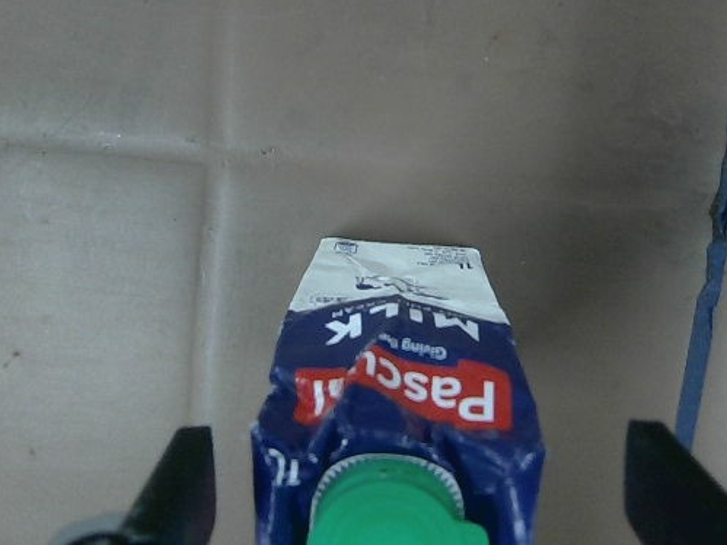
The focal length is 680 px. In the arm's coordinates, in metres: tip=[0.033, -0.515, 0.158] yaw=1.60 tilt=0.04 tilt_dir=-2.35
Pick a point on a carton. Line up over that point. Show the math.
Carton: pixel (399, 429)
Where the gripper would land: (416, 441)
Gap right in the image ~ -0.004 m
Gap up in the image ~ 0.010 m
Image right, in the arm's axes = (cos(yaw), sin(yaw)) = (cos(1.60), sin(1.60)) = (-0.029, 1.000)
Image up, in the arm's axes = (-sin(yaw), cos(yaw)) = (-1.000, -0.029)
Move = gap right * image right + gap up * image up = -0.004 * (-0.029, 1.000) + 0.010 * (-1.000, -0.029) = (-0.010, -0.004) m
Target = tip + move = (0.033, -0.515) + (-0.010, -0.004) = (0.023, -0.519) m
Length of the move = sqrt((-0.010)**2 + (-0.004)**2) = 0.011 m
Lined up already (within 0.02 m)? 0.011 < 0.02, so yes
